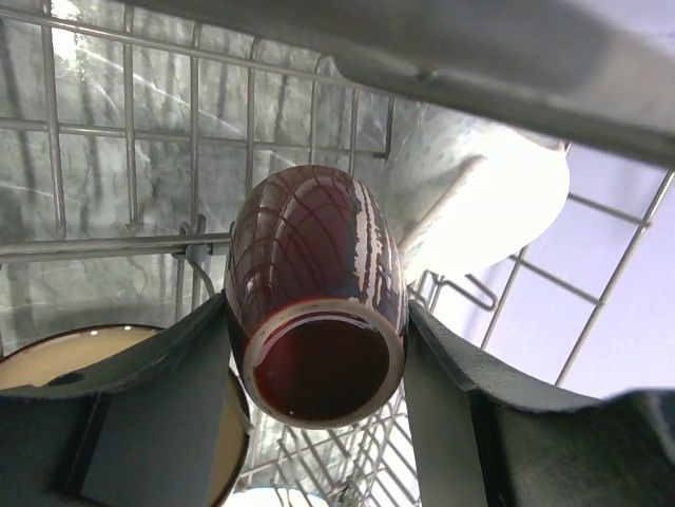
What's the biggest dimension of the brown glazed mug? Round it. Around 0.08 metres, longest side.
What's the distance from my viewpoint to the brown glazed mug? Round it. Roughly 0.11 metres.
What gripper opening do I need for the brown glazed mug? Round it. I'd estimate 0.05 metres.
